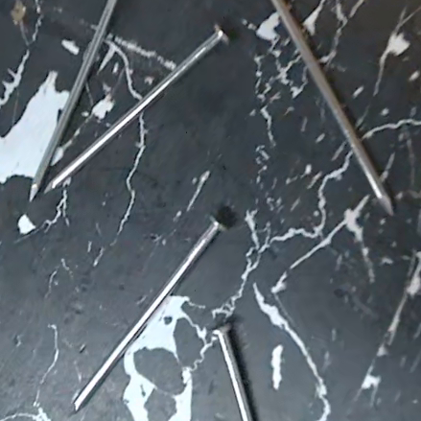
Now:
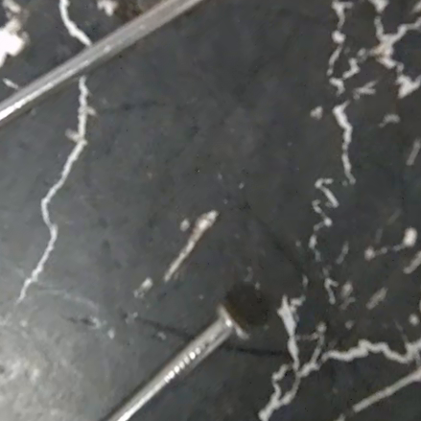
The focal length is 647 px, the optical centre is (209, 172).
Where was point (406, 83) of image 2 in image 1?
[295, 90]
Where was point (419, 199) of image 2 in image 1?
[310, 148]
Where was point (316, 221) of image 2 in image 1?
[259, 168]
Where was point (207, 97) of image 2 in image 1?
[199, 115]
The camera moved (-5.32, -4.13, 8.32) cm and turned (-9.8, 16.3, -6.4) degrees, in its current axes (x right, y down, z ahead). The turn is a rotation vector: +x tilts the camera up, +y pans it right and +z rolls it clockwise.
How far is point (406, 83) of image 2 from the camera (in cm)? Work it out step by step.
Same point in image 1: (295, 90)
Lens distortion: small, but non-square pixels can throw off triangulation
Depth by eye ≈ 9.7 cm
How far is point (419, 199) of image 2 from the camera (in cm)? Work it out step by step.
Same point in image 1: (310, 148)
Lens distortion: small
With the camera's turn undone = (310, 148) rotated by (9.8, -16.3, 6.4) degrees = (133, 36)
Disparity in x = 133 - 419 = -286 px
Pixels from centre = 133 - 209 = -76 px
Depth = (focal length * move right - pixels from centre * move ahead) / disparity = (647 * (-5.32) - (-76) * 8.32) / (-286) = (-3442.04 - (-632.32)) / (-286) = -2809.72 / (-286) = 9.8 cm
